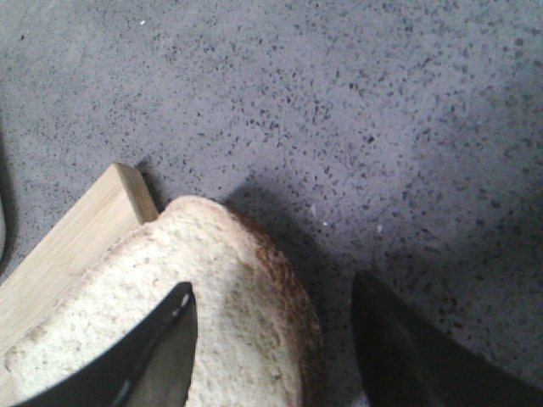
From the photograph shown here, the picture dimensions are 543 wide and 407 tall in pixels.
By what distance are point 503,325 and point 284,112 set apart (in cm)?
11.8

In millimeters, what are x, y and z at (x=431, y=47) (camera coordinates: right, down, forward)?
(62, -56, 160)

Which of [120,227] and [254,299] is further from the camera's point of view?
[120,227]

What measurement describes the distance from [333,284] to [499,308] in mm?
54

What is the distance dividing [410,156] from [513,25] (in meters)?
0.056

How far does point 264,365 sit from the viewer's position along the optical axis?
0.419 feet

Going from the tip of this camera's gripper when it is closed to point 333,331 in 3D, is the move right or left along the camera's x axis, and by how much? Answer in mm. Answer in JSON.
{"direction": "right", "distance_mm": 21}

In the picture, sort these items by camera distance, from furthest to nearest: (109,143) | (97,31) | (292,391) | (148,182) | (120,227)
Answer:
(97,31) → (109,143) → (148,182) → (120,227) → (292,391)

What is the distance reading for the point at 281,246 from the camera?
0.570ft

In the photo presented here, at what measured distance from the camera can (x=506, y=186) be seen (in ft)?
0.442

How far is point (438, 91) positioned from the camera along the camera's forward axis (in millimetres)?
155

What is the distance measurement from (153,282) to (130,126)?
0.403 ft

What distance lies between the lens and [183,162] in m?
0.217

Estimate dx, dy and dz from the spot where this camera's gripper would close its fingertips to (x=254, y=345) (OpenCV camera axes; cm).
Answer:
(-0.7, 1.6, 1.5)

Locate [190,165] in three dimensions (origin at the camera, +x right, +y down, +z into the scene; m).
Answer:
(-0.040, -0.014, 0.214)

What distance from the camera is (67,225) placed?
0.229 meters

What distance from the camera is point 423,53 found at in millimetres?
162

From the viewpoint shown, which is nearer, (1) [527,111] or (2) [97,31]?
(1) [527,111]

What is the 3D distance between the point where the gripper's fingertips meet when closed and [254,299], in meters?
0.021

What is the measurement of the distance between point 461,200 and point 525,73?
0.155 feet

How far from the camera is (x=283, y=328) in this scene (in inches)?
5.03

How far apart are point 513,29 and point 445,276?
0.292 ft

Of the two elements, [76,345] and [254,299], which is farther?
[76,345]

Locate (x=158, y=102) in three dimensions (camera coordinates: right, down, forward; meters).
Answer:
(-0.064, -0.053, 0.242)

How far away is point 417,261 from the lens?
14.3cm

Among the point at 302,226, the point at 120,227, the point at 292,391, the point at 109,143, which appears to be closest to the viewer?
the point at 292,391

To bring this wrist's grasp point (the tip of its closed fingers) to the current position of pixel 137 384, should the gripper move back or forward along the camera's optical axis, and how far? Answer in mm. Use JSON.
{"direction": "back", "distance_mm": 48}
